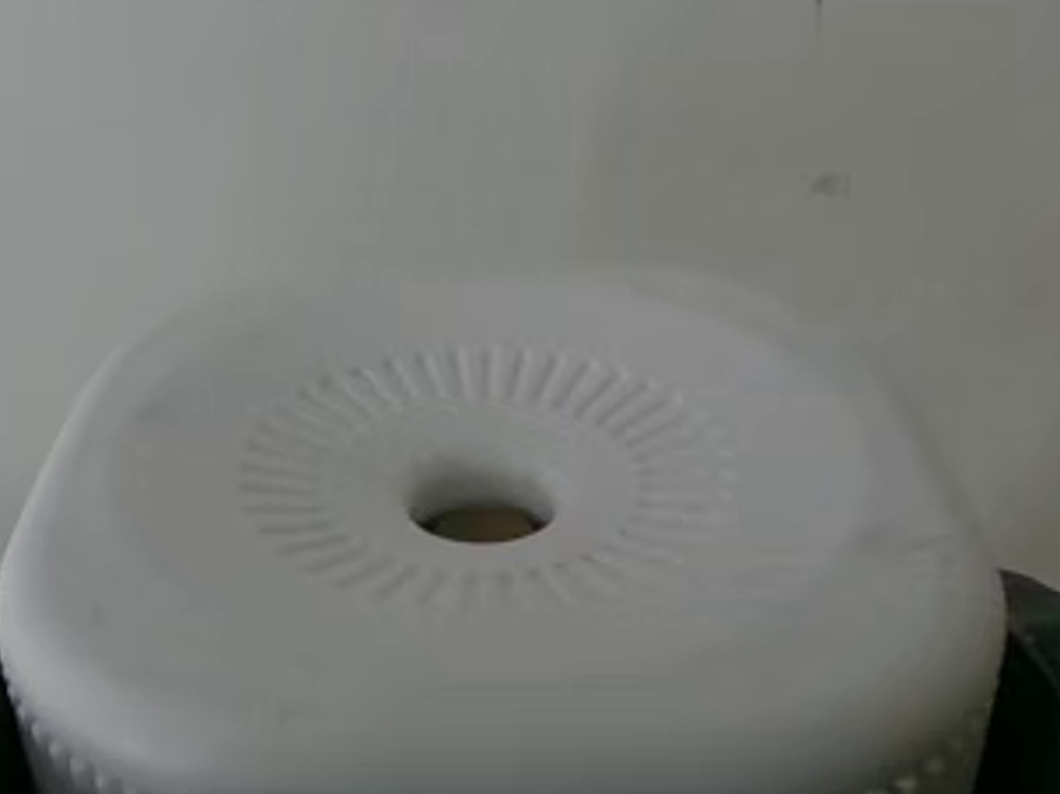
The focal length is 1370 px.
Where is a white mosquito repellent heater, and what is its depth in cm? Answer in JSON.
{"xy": [498, 652], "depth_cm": 6.9}
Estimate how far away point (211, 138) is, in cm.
20.3
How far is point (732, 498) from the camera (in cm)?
7.9
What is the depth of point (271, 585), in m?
0.074
